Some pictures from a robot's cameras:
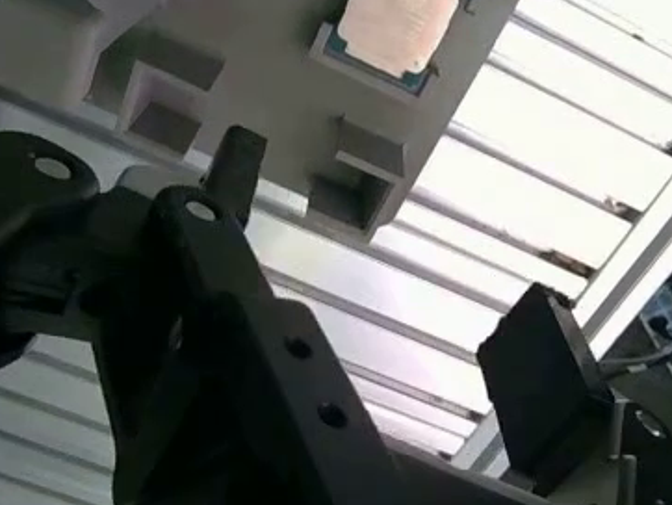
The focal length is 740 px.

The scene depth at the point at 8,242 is 88 millimeters.
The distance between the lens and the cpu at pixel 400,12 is 316 millimeters.
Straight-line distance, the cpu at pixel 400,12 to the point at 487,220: 124 millimeters.
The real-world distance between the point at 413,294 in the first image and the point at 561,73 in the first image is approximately 141 millimeters.
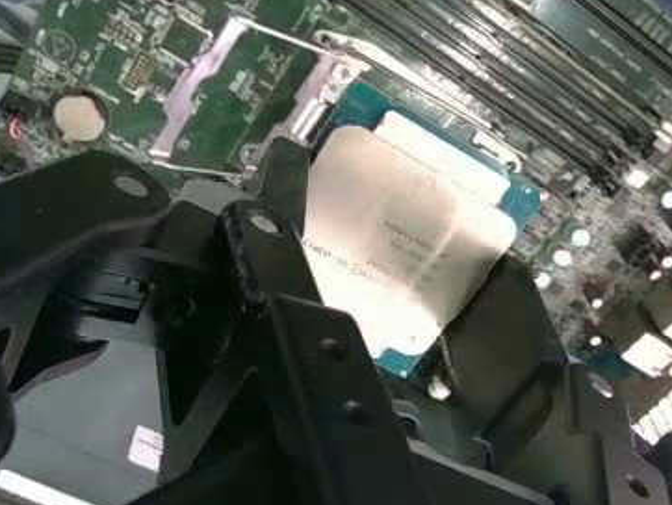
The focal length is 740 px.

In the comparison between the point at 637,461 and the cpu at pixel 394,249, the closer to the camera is the point at 637,461.
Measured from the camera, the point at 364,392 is 82 millimeters away.
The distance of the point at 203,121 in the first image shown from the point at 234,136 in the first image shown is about 232 millimeters.
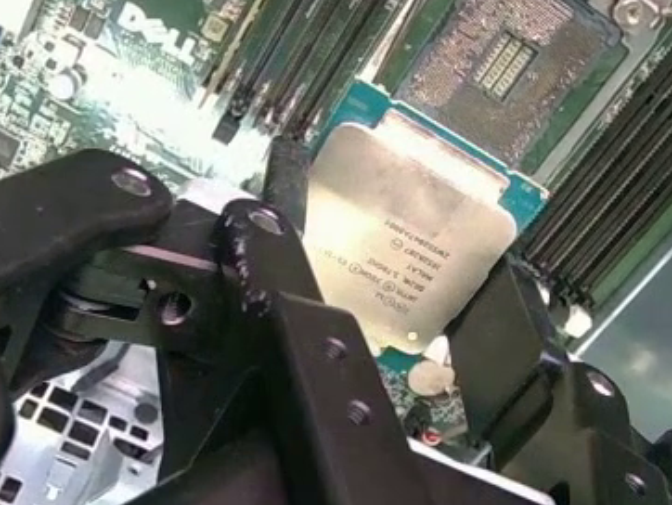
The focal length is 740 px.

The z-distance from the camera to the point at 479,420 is 133 millimeters.
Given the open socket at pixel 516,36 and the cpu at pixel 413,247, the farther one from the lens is the open socket.
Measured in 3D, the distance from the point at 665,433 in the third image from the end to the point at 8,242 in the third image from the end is 100 millimeters.
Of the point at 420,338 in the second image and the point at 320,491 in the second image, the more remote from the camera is the point at 420,338 in the second image.
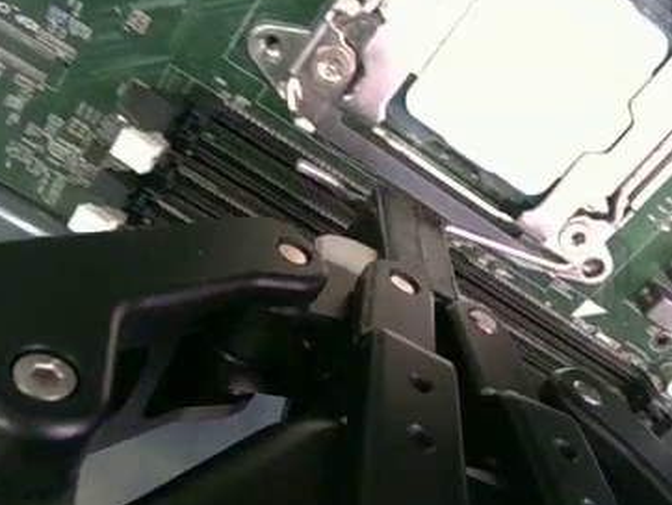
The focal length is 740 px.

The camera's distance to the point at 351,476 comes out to 75 millimeters.
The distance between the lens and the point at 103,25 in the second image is 289 millimeters.
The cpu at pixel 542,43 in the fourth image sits 151 millimeters from the camera.
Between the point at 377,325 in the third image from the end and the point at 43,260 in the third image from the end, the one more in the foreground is the point at 43,260 in the third image from the end.
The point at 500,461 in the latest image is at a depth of 95 millimeters.
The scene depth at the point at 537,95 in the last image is 156 millimeters.
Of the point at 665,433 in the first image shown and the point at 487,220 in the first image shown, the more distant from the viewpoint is the point at 487,220 in the first image shown.
